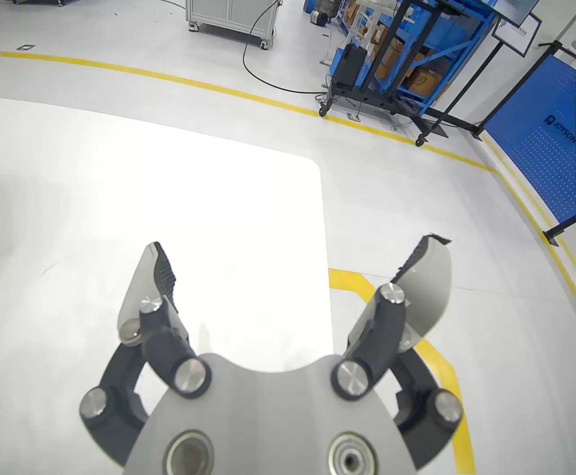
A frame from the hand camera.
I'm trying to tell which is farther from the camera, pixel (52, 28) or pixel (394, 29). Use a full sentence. Of pixel (52, 28) and pixel (394, 29), the one sitting further away is pixel (52, 28).
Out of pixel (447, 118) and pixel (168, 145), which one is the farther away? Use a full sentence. Between pixel (447, 118) and pixel (168, 145), the one lying at greater depth is pixel (447, 118).
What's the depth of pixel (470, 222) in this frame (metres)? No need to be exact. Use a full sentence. The camera sees pixel (470, 222) at a depth of 1.5 m.
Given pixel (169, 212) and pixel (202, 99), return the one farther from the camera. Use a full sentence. Comparing pixel (202, 99) and pixel (169, 212), the more distant object is pixel (202, 99).
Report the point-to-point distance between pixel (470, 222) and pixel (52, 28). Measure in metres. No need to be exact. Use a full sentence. The real-world distance between pixel (470, 222) and pixel (52, 28) is approximately 4.2 m.
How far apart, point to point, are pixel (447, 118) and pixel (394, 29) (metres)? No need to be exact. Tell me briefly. Straight-line distance, pixel (447, 118) to pixel (394, 29): 1.4 m.
